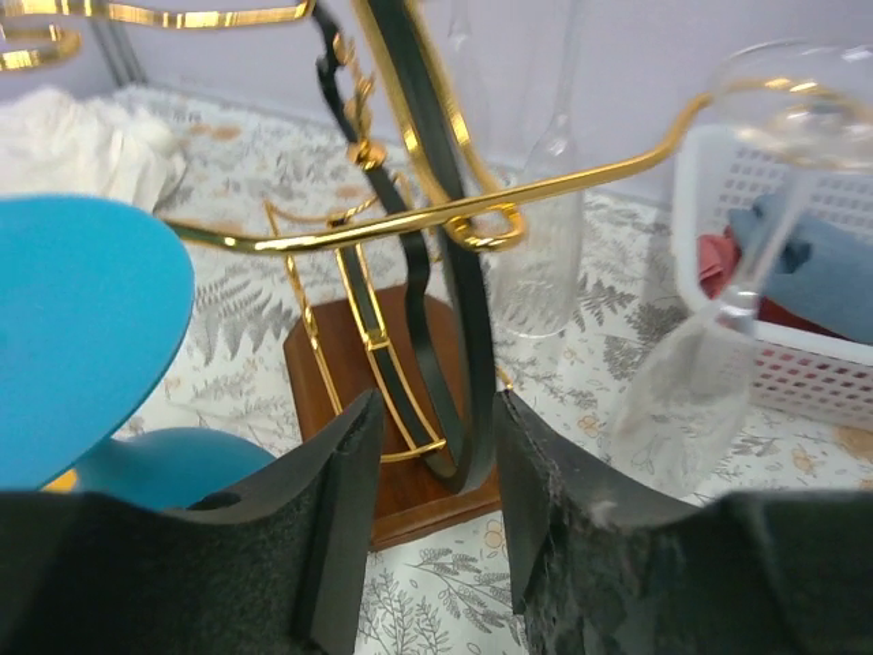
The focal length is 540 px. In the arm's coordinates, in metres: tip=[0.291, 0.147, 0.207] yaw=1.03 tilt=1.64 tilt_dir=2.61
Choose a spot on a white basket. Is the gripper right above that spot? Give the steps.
White basket: pixel (816, 375)
Where the gripper would land: (444, 619)
Error right in the picture: about 0.231 m
Error up in the picture: about 0.121 m
Picture right, in the arm's axes = (cos(yaw), sin(yaw)) = (cos(1.03), sin(1.03)) = (0.515, 0.857)
Picture up, in the arm's axes = (-sin(yaw), cos(yaw)) = (-0.857, 0.515)
Move = error right * picture right + error up * picture up = 0.231 * (0.515, 0.857) + 0.121 * (-0.857, 0.515) = (0.015, 0.260) m
Target = tip + move = (0.291, 0.147) + (0.015, 0.260) = (0.306, 0.407) m
Length of the move = sqrt(0.015^2 + 0.260^2) = 0.260 m
Lined up (within 0.02 m)? 0.260 >= 0.02, so no
